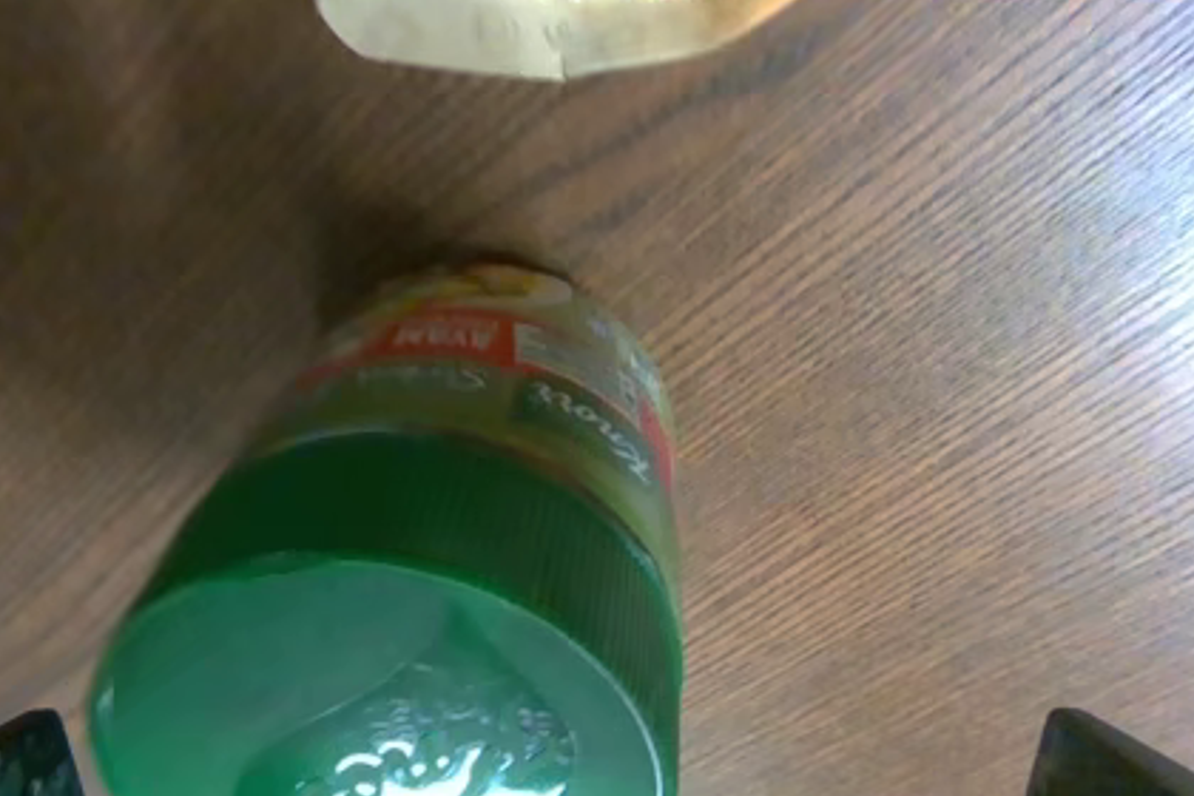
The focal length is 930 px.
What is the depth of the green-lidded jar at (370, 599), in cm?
9.9
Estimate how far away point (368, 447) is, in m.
0.100
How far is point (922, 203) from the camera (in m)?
0.147
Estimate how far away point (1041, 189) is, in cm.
14.4
